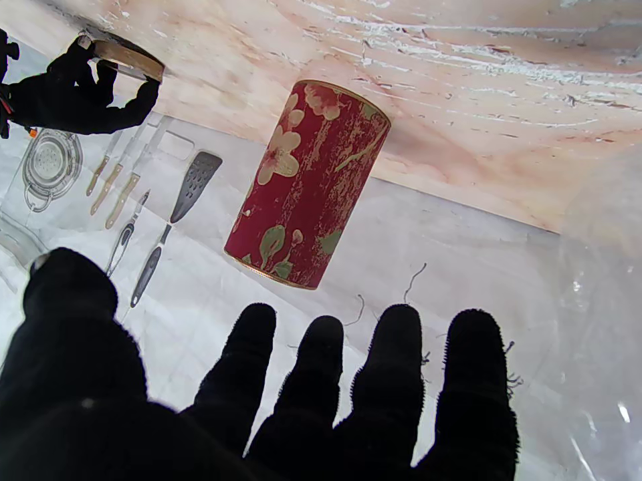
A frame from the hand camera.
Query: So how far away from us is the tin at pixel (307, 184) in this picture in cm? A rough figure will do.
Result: 31 centimetres or so.
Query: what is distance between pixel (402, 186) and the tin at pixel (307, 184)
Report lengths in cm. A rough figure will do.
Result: roughly 32 centimetres
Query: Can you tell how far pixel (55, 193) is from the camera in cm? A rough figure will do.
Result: 97 centimetres or so.
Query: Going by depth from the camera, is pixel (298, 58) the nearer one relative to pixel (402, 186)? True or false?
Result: True
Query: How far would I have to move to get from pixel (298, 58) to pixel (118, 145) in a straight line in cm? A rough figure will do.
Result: I get 81 centimetres.
